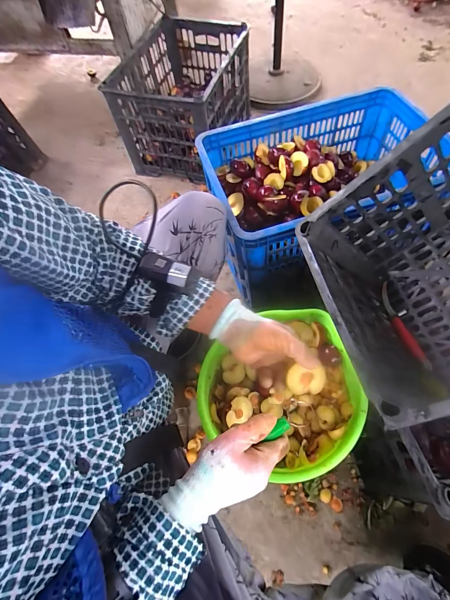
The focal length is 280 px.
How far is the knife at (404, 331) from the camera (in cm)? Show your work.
Edge pixels: (384, 281), (427, 370)
Actual size across the line of sight ~ 20.2 cm
Size in the image = sqrt((427 - 384)**2 + (370 - 281)**2) = 99 px
Distance = focal length * actual size / size in the image = 280 * 20.2 / 99 = 57.1 cm
